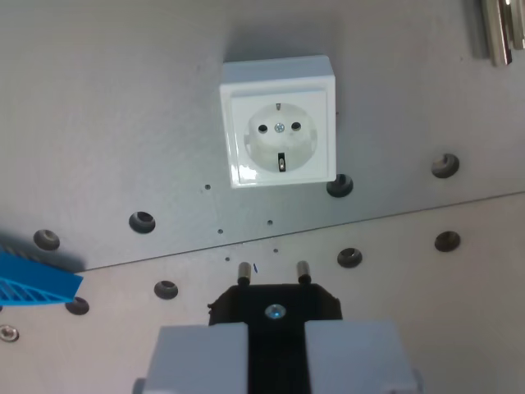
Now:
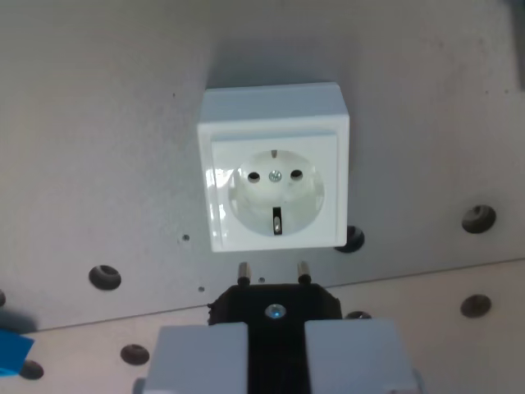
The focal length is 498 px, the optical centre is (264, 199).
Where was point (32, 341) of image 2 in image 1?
[81, 278]
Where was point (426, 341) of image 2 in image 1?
[407, 274]
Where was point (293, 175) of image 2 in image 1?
[293, 126]
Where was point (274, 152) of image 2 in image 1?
[278, 105]
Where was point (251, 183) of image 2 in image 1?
[260, 134]
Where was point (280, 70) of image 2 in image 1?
[282, 45]
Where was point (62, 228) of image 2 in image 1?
[108, 180]
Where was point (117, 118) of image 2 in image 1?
[153, 87]
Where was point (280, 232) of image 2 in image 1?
[284, 170]
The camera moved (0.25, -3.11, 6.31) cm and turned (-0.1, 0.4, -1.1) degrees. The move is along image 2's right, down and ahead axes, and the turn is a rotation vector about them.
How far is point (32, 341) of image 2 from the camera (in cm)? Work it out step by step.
Same point in image 1: (81, 278)
Lens distortion: small
Without the rotation = (81, 278) rotated by (0.1, -0.4, 1.1) degrees = (76, 274)
Disparity in y = 274 − 341 = -67 px
Pixels from centre = 274 − 199 = 75 px
Depth = (focal length × move down − pixels from centre × move ahead) / disparity = (498 × (-3.11) − 75 × 6.31) / (-67) = (-1548.78 − 473.25) / (-67) = -2022.03 / (-67) = 30.2 cm
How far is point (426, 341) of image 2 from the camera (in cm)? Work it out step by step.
Same point in image 1: (407, 274)
Lens distortion: small
Without the rotation = (407, 274) rotated by (0.1, -0.4, 1.1) degrees = (402, 276)
Disparity in y = 276 − 341 = -65 px
Pixels from centre = 276 − 199 = 77 px
Depth = (focal length × move down − pixels from centre × move ahead) / disparity = (498 × (-3.11) − 77 × 6.31) / (-65) = (-1548.78 − 485.87) / (-65) = -2034.65 / (-65) = 31.3 cm
